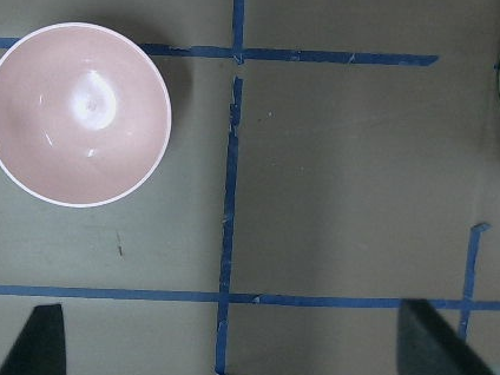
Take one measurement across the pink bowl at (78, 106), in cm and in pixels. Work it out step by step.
True span ≈ 15.2 cm
Edge pixels: (77, 22), (77, 206)
Span in the image = 206 - 22 = 184 px
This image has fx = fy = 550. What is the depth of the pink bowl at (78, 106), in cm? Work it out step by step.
Depth = focal length * true span / span in the image = 550 * 15.2 / 184 = 45.4 cm
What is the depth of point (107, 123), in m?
0.50
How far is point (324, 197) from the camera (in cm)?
52.1
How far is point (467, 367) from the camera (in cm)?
11.2
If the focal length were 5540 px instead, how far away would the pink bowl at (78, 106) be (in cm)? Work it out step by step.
Depth = focal length * true span / span in the image = 5540 * 15.2 / 184 = 457.7 cm
